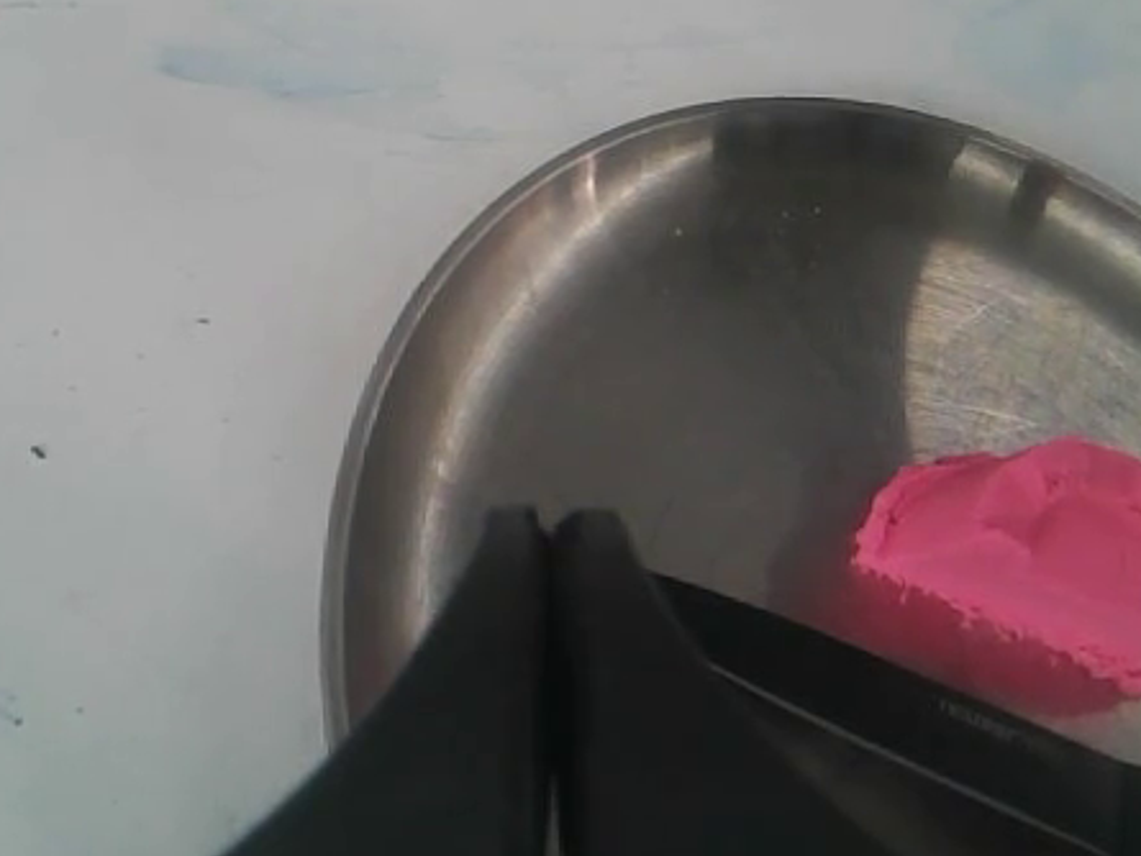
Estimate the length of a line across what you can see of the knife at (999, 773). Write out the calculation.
Real span ≈ 1.6 cm
Edge pixels: (987, 804), (1021, 721)
Apparent span = √((1021 - 987)² + (804 - 721)²) = 90 px
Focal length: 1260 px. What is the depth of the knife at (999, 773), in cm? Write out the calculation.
Depth = focal length · real span / apparent span = 1260 · 1.6 / 90 = 22.4 cm
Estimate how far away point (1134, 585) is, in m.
0.241
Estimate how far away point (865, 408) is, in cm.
28.2
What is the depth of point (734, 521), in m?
0.258
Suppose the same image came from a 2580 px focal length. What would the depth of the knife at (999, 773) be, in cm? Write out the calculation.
Depth = focal length · real span / apparent span = 2580 · 1.6 / 90 = 45.9 cm
